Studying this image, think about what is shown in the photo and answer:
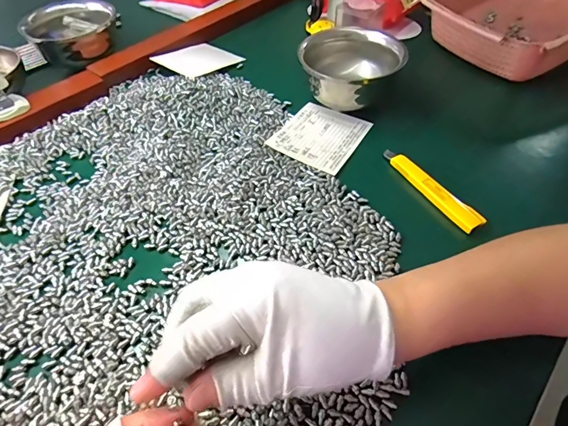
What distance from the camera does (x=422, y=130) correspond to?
0.51 metres

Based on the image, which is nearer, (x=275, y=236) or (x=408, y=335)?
(x=408, y=335)

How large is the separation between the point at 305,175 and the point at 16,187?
31.1 centimetres

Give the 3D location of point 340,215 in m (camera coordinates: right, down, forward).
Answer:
(0.054, 0.003, 0.366)

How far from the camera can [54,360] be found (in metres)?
0.29

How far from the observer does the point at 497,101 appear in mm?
542

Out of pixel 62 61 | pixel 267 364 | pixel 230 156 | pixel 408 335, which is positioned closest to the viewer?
pixel 267 364

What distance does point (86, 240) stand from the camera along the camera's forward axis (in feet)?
1.18

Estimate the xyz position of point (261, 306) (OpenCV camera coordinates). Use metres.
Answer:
(-0.011, 0.045, 0.184)

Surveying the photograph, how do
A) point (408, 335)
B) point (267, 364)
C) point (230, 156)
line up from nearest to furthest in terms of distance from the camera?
point (267, 364)
point (408, 335)
point (230, 156)

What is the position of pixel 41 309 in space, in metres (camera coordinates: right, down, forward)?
(-0.201, 0.080, 0.314)

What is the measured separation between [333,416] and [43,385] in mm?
210

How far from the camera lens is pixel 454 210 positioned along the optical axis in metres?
0.36

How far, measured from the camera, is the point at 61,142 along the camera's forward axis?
0.45 m

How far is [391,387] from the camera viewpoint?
26.5 centimetres

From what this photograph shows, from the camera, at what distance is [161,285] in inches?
12.85

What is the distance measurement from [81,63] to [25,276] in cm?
35.4

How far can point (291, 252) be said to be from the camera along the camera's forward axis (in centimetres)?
34.1

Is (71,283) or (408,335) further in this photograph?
(71,283)

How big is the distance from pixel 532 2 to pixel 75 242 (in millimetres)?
780

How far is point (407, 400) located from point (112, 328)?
0.745ft

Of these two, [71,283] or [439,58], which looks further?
[439,58]

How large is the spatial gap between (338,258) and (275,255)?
56 mm
